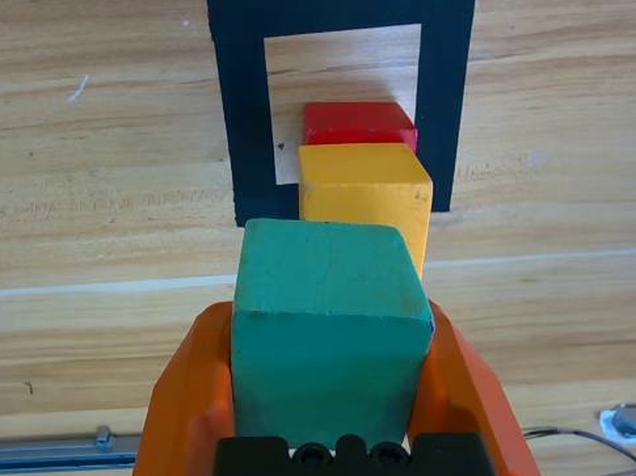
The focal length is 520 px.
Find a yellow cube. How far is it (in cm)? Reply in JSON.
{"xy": [366, 199], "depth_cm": 15.6}
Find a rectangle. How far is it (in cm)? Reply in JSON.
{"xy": [247, 127], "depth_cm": 22.3}
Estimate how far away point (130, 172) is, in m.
0.234
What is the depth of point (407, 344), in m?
0.107
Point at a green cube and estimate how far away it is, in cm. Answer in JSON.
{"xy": [320, 331], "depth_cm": 10.6}
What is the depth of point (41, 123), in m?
0.221
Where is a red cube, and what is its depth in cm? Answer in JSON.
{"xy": [359, 123], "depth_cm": 19.0}
